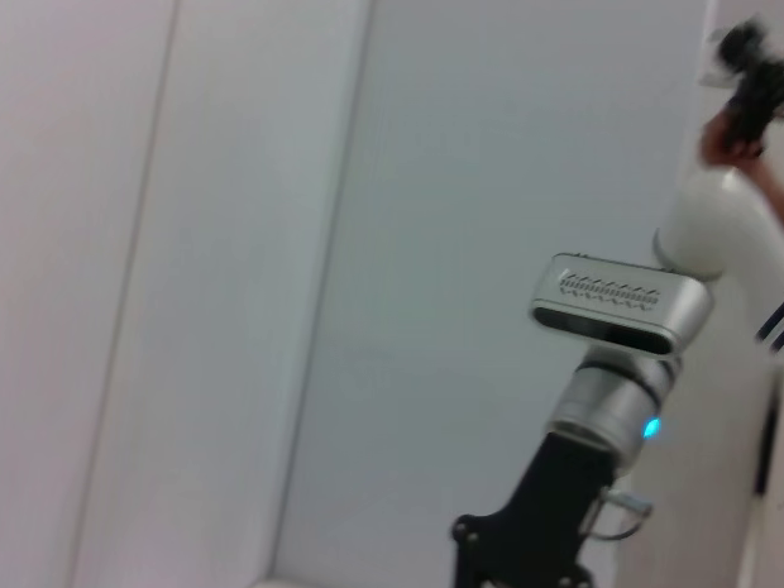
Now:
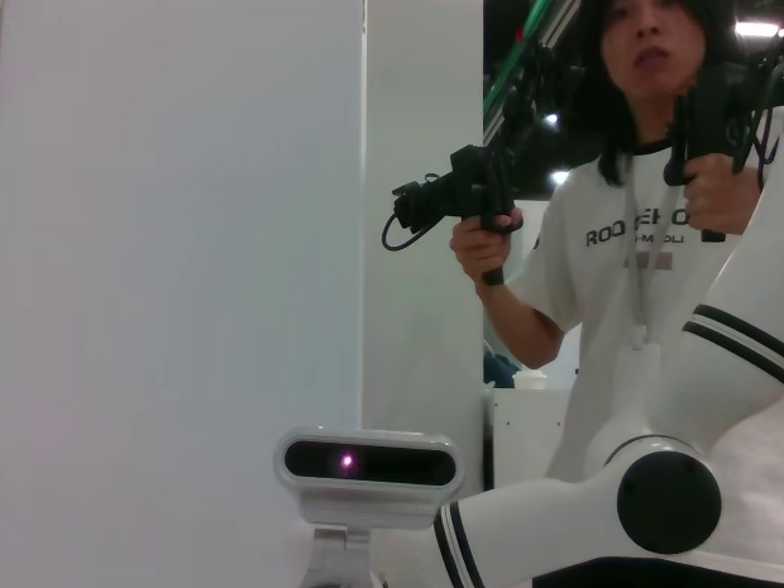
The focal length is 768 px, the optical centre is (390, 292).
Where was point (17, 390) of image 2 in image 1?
[364, 270]
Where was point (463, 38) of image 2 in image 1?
out of view
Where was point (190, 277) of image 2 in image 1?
[515, 190]
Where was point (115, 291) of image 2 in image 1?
[450, 196]
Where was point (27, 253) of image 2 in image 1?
[384, 157]
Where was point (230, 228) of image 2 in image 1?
[558, 148]
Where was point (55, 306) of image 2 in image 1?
[401, 204]
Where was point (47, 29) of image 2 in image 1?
out of view
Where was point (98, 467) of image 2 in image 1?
[420, 343]
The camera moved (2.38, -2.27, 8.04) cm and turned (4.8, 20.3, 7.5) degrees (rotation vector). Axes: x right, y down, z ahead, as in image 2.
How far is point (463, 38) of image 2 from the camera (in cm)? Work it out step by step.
Match in image 1: out of view, so can't triangulate
Estimated depth ≈ 207.4 cm
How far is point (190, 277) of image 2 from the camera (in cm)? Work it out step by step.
Match in image 1: (515, 190)
Lens distortion: small
With the camera's turn undone = (515, 190) rotated by (-4.8, -20.3, -7.5) degrees = (230, 257)
Shift in x = 230 − 190 = 40 px
Pixels from centre = 230 − 390 = -160 px
Depth = (focal length × move right − pixels from centre × move ahead) ÷ shift = (768 × 2.38 − (-160) × 8.04) ÷ 40 = (1827.84 − (-1286.4)) ÷ 40 = 3114.24 ÷ 40 = 77.9 cm
